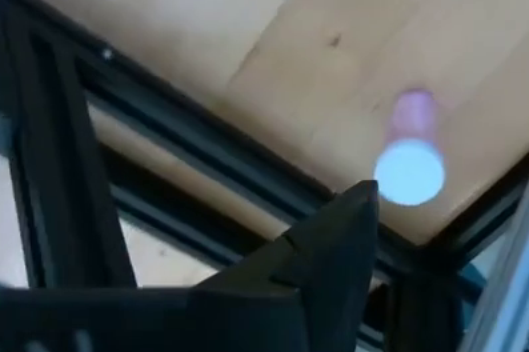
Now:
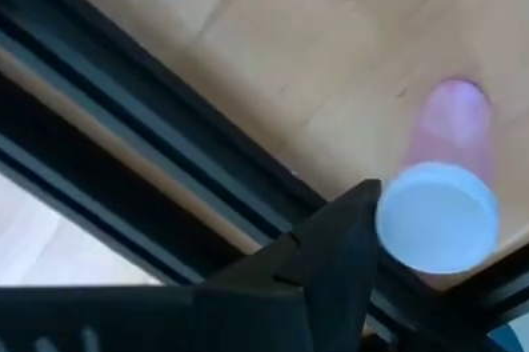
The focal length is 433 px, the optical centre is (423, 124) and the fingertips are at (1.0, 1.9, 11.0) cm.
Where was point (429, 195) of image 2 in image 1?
[404, 167]
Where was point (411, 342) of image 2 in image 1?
[405, 285]
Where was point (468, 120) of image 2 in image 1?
[423, 116]
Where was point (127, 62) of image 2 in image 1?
[182, 108]
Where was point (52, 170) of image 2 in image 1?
[143, 200]
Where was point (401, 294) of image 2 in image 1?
[394, 249]
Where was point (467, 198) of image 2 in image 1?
[429, 167]
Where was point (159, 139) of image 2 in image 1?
[210, 160]
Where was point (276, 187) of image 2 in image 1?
[296, 184]
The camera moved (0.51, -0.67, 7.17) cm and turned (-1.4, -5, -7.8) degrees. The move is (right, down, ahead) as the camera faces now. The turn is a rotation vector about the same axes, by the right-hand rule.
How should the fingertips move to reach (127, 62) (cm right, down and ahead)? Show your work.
Match in image 1: (182, 108)
Lens distortion: small
With the camera's turn undone = (182, 108) rotated by (1.4, 5, 7.8) degrees = (234, 70)
Parallax in x = 234 - 127 = 107 px
Pixels from centre = 234 - 423 = -189 px
Depth = (focal length · move right - pixels from centre · move ahead) / parallax = (433 · 0.51 - (-189) · 7.17) / 107 = (220.83 - (-1355.13)) / 107 = 1575.96 / 107 = 14.7 cm
Right of the camera ≈ -10.2 cm
Down from the camera ≈ -2.2 cm
Offset = (right, down, depth) - fingertips = (-10.2, -2.2, 14.7) - (1.0, 1.9, 11.0) = (-11.2, -4.1, 3.7) cm
If I closed now, would that point be between the fingertips? no
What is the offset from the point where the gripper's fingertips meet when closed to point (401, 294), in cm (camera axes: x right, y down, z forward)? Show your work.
Match in image 1: (394, 249)
Lens distortion: small
With the camera's turn undone = (394, 249) rotated by (1.4, 5, 7.8) degrees = (416, 235)
Parallax in y = 235 - 294 = -59 px
Pixels from centre = 235 - 124 = 111 px
Depth = (focal length · move down - pixels from centre · move ahead) / parallax = (433 · (-0.67) - 111 · 7.17) / (-59) = (-290.11 - 795.87) / (-59) = -1085.98 / (-59) = 18.4 cm
Right of the camera = (x - centre x) · depth / focal length = (401 - 423) · 18.4 / 433 = -0.9 cm
Down from the camera = (y - centre y) · depth / focal length = (294 - 124) · 18.4 / 433 = 7.2 cm
Offset = (right, down, depth) - fingertips = (-0.9, 7.2, 18.4) - (1.0, 1.9, 11.0) = (-1.9, 5.3, 7.4) cm
If I closed now, would that point be between the fingertips? no
